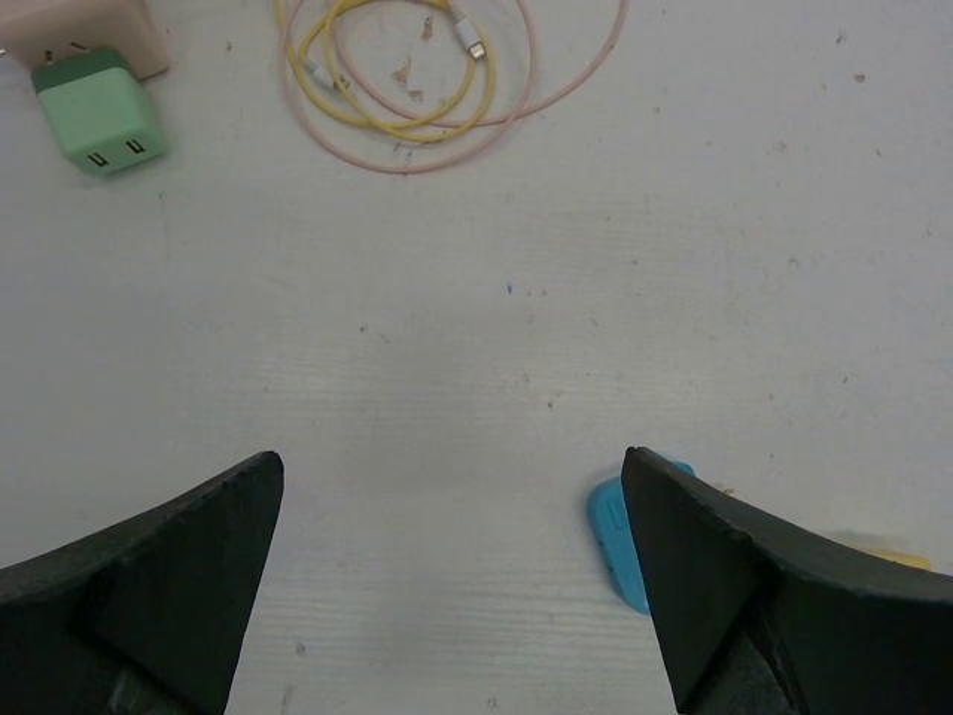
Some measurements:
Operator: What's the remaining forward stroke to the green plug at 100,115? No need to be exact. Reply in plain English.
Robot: For the fingertips to be even with the green plug at 100,115, the arm must advance 7 inches.
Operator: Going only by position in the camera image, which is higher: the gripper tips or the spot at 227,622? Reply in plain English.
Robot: In the camera image, the gripper tips appear higher than the spot at 227,622.
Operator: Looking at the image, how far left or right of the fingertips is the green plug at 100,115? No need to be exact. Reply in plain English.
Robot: The side-to-side move that centers the gripper on the green plug at 100,115 is 7 inches left.
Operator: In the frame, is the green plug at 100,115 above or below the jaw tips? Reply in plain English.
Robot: In the frame, the green plug at 100,115 is above the jaw tips.
